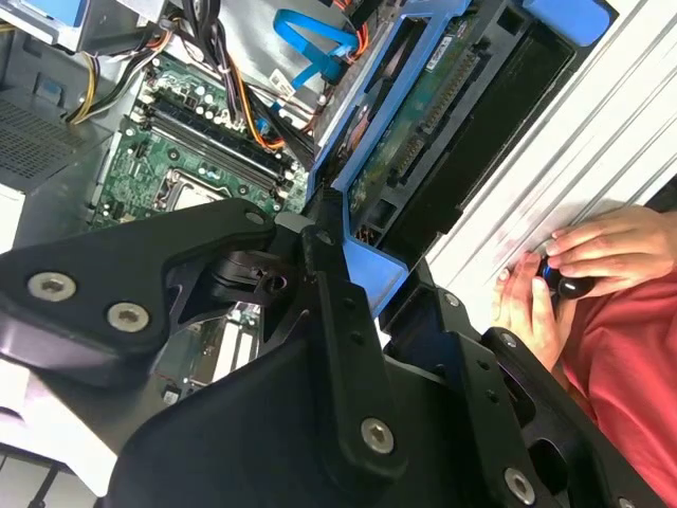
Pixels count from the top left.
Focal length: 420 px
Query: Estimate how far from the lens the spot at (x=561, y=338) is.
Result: 52.2 cm
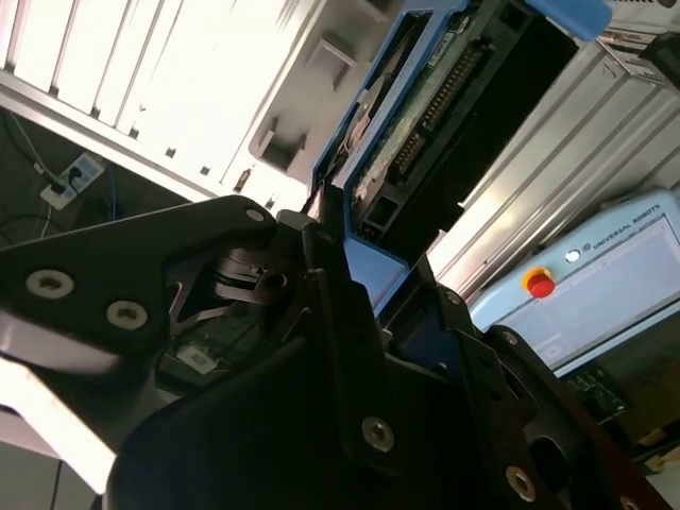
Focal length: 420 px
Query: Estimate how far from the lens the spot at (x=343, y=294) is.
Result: 9.5 cm
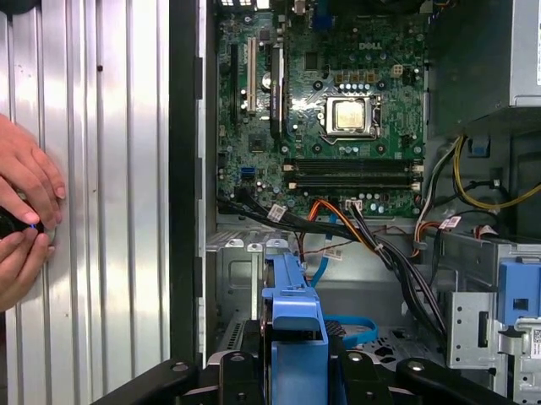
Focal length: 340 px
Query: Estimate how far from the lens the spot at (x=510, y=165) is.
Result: 40.5 cm
